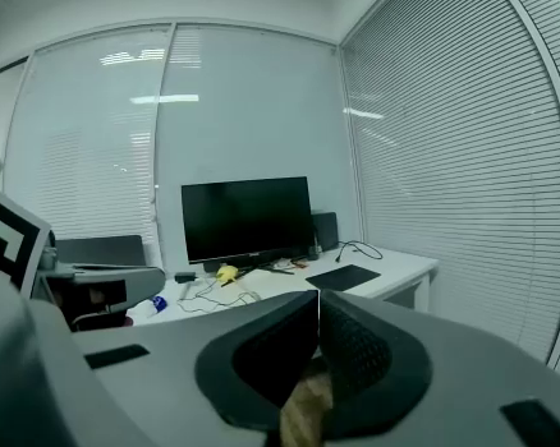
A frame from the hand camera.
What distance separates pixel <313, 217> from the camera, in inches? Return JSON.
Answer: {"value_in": 40.7}
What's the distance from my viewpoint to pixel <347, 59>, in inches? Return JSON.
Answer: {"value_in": 41.9}
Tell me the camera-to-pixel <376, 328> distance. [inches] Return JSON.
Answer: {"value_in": 2.5}
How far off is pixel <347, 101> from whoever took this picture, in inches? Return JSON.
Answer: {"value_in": 44.8}
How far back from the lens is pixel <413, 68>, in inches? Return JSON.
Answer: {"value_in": 24.0}
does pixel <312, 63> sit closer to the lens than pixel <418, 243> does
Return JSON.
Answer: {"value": false}
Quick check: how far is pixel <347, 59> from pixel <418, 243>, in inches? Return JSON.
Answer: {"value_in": 53.9}
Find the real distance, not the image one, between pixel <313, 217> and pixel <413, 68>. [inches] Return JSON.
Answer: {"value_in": 37.1}
